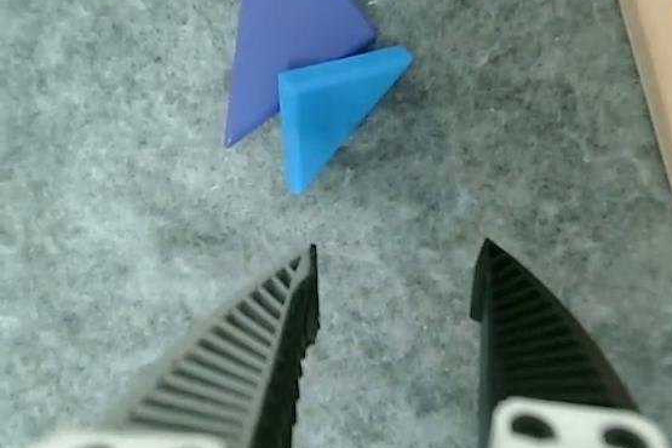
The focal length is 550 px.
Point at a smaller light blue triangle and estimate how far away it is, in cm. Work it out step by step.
Position in the image: (328, 109)
Opposite edges: (290, 71), (356, 126)
Size in the image = √((356 - 290)² + (126 - 71)²) = 86 px
Actual size ≈ 2.3 cm
Depth = focal length × actual size / size in the image = 550 × 2.3 / 86 = 14.7 cm
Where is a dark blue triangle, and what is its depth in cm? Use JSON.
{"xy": [285, 24], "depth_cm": 13.8}
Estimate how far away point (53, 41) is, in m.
0.148
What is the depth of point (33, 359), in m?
0.163
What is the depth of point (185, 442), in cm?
7.1
